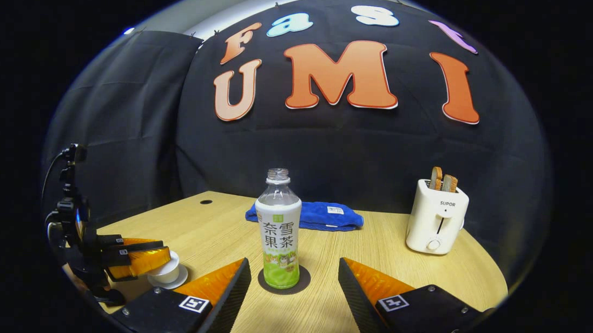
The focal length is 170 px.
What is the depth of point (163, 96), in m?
0.62
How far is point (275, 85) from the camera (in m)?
0.48
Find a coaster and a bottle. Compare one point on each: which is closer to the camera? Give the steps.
Coaster: at (302, 282), depth ≈ 23.2 cm
Bottle: at (280, 231), depth ≈ 18.7 cm
Compare the depths: 18.7 < 23.2
Closer: bottle
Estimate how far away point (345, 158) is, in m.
0.46
